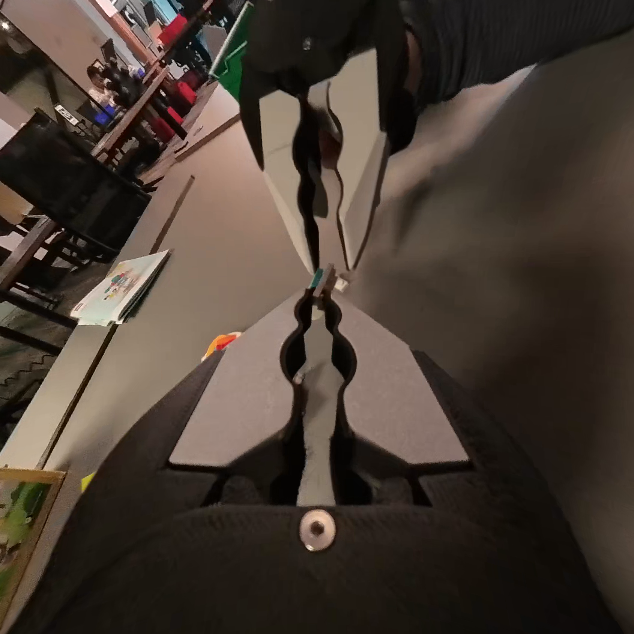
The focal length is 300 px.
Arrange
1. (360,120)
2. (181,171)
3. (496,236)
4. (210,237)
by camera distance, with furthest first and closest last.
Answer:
(181,171), (210,237), (496,236), (360,120)

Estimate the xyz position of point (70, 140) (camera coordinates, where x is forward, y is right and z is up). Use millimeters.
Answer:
(1718, -1364, 974)

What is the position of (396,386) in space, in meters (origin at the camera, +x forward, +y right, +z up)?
(0.082, 0.022, -0.019)

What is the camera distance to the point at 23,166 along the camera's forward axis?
1.54 meters

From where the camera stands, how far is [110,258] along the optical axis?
6.458ft

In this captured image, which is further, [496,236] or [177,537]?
[496,236]

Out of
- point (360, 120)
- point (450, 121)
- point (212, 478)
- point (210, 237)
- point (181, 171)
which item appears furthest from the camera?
point (181, 171)

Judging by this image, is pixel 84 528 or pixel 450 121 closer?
pixel 84 528

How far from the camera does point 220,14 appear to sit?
3.53 metres

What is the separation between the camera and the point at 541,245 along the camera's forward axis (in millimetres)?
163

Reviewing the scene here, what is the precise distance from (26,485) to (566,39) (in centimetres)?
57.3

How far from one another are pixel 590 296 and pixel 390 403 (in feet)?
0.42

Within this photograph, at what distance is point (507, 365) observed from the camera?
0.14 metres

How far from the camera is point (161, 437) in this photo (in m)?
0.07

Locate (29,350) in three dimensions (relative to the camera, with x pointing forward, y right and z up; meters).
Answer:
(3.391, -3.194, -0.375)

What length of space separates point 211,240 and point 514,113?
342 millimetres

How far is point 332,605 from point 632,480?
127 mm

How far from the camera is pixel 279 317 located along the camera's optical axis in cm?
11.2

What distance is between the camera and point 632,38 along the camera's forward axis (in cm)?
20.0

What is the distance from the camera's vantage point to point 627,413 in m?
0.11

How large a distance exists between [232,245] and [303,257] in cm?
22.8

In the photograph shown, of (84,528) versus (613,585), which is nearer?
(84,528)

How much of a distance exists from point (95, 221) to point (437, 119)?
2140 millimetres
